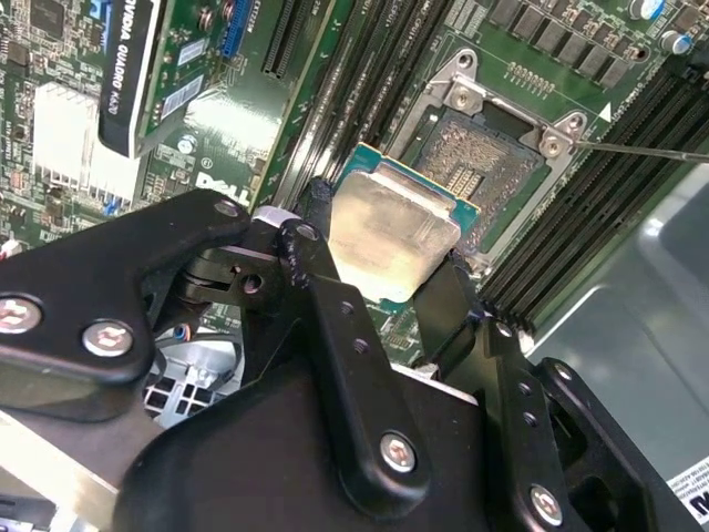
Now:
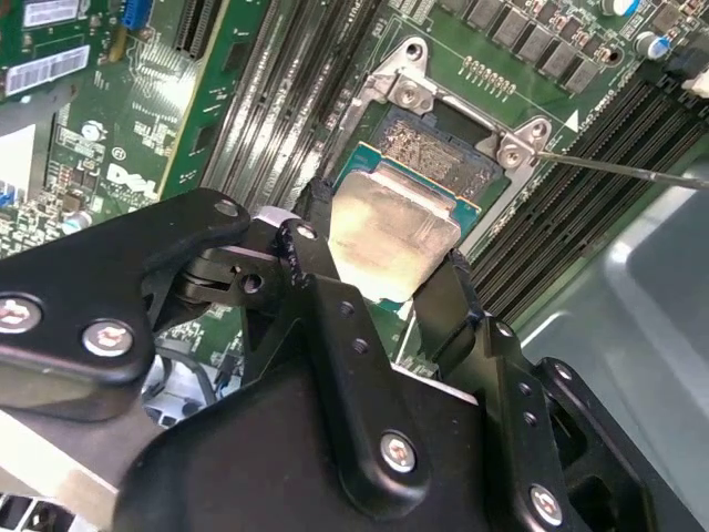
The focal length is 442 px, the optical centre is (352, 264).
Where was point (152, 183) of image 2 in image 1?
[234, 187]
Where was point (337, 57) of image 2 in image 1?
[399, 69]
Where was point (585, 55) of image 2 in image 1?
[616, 55]
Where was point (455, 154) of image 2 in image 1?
[502, 148]
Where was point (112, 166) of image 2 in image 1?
[200, 174]
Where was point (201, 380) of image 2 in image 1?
hidden
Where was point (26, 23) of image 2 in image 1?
[178, 63]
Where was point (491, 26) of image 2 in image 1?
[532, 35]
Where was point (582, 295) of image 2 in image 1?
[619, 268]
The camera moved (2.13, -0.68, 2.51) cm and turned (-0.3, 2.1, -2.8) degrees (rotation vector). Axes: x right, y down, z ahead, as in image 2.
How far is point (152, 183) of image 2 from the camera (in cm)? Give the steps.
Match in image 1: (234, 187)
Lens distortion: small
Without the rotation = (234, 187) rotated by (0.3, -2.1, 2.8) degrees = (220, 178)
Parallax in x = 220 - 152 = 68 px
Pixels from centre = 220 - 352 = -132 px
Depth = (focal length * move right - pixels from centre * move ahead) / parallax = (442 * 2.13 - (-132) * 2.51) / 68 = (941.46 - (-331.32)) / 68 = 1272.78 / 68 = 18.7 cm
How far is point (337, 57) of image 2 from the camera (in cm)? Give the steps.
Match in image 1: (399, 69)
Lens distortion: small
Without the rotation = (399, 69) rotated by (0.3, -2.1, 2.8) degrees = (392, 69)
Parallax in x = 392 - 337 = 55 px
Pixels from centre = 392 - 352 = 40 px
Depth = (focal length * move right - pixels from centre * move ahead) / parallax = (442 * 2.13 - 40 * 2.51) / 55 = (941.46 - 100.4) / 55 = 841.06 / 55 = 15.3 cm
